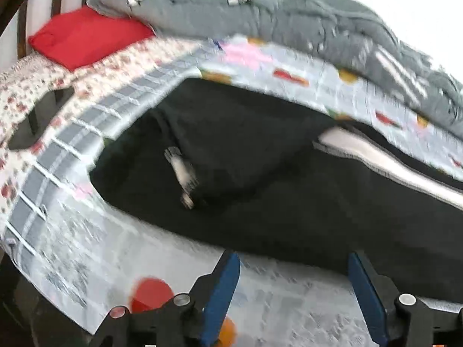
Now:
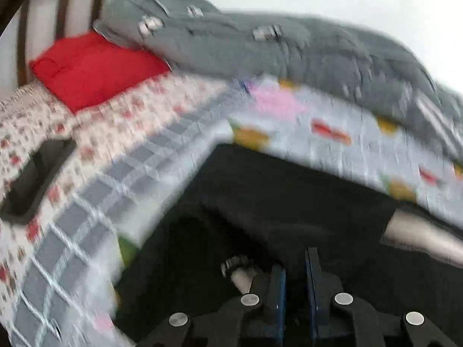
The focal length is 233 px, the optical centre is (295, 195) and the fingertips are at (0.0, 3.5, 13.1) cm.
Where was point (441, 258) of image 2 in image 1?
[379, 170]
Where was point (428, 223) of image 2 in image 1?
[368, 142]
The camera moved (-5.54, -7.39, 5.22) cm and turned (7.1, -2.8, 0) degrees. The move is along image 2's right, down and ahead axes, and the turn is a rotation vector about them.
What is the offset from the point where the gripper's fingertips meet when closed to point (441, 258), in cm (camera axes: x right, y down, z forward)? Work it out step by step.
Match in image 1: (379, 170)
Lens distortion: too large to triangulate
Estimated depth: about 22.2 cm
Right of the camera: about 16.9 cm
Down from the camera: about 7.3 cm
From the fingertips = (right, down, depth) - fingertips = (16.9, 7.3, 22.2) - (0.0, 3.5, 13.1) = (16.9, 3.8, 9.1) cm
Between the fingers? no
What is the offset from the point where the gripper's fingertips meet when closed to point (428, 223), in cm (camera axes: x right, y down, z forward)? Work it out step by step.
Match in image 1: (368, 142)
Lens distortion: too large to triangulate
Estimated depth: about 25.4 cm
Right of the camera: about 16.6 cm
Down from the camera: about 3.5 cm
From the fingertips = (right, down, depth) - fingertips = (16.6, 3.5, 25.4) - (0.0, 3.5, 13.1) = (16.6, 0.0, 12.3) cm
Between the fingers? no
